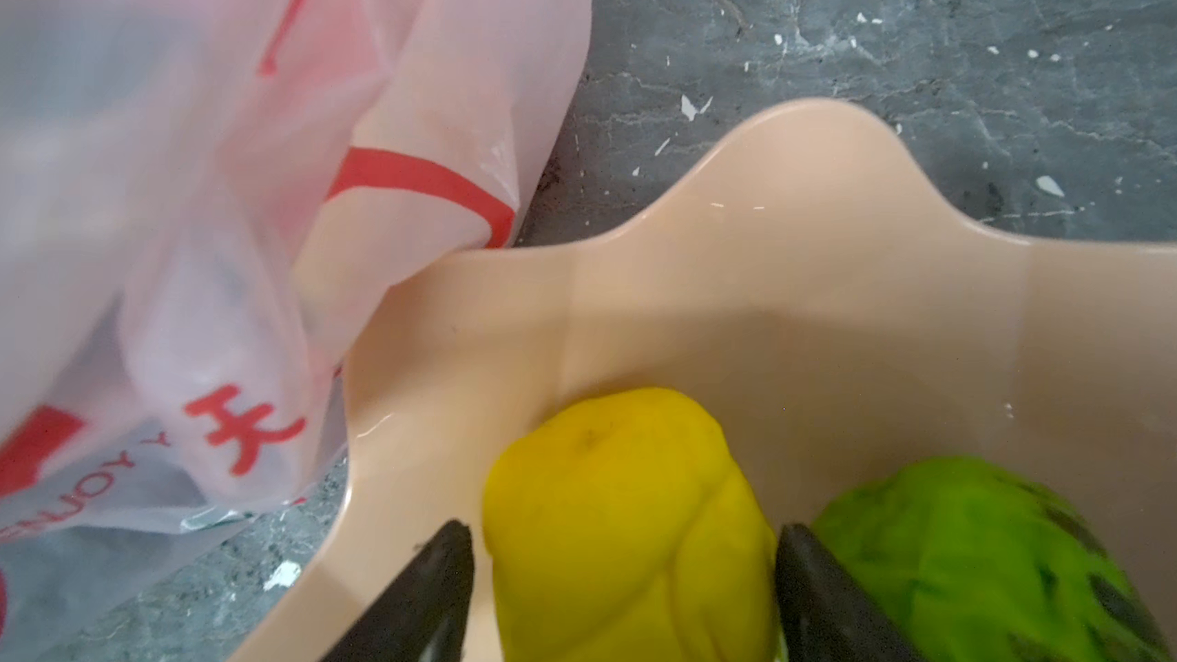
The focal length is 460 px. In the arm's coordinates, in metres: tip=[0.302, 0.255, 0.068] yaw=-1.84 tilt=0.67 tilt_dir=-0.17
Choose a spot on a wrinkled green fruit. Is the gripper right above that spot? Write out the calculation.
Wrinkled green fruit: pixel (964, 546)
Where the gripper would land: (635, 480)
Offset right in the image ≈ 0.063 m
Offset up in the image ≈ 0.003 m
Image right, in the arm's axes = (cos(yaw), sin(yaw)) = (cos(-1.84), sin(-1.84)) = (-0.266, -0.964)
Image up, in the arm's axes = (-sin(yaw), cos(yaw)) = (0.964, -0.266)
Move = offset right × image right + offset up × image up = 0.063 × (-0.266, -0.964) + 0.003 × (0.964, -0.266) = (-0.014, -0.062) m
Goal = tip + move = (0.302, 0.255) + (-0.014, -0.062) = (0.288, 0.193) m
Length of the move = √((-0.014)² + (-0.062)²) = 0.064 m
Lined up (within 0.02 m)? 0.064 ≥ 0.02, so no
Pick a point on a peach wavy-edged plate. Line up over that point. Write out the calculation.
Peach wavy-edged plate: pixel (877, 334)
Where the gripper would land: (635, 480)
Offset right in the image ≈ 0.068 m
Offset up in the image ≈ 0.040 m
Image right, in the arm's axes = (cos(yaw), sin(yaw)) = (cos(-1.84), sin(-1.84)) = (-0.266, -0.964)
Image up, in the arm's axes = (-sin(yaw), cos(yaw)) = (0.964, -0.266)
Move = offset right × image right + offset up × image up = 0.068 × (-0.266, -0.964) + 0.040 × (0.964, -0.266) = (0.020, -0.076) m
Goal = tip + move = (0.302, 0.255) + (0.020, -0.076) = (0.322, 0.179) m
Length of the move = √(0.020² + (-0.076)²) = 0.079 m
Lined up before the move (within 0.02 m)? 0.079 ≥ 0.02, so no
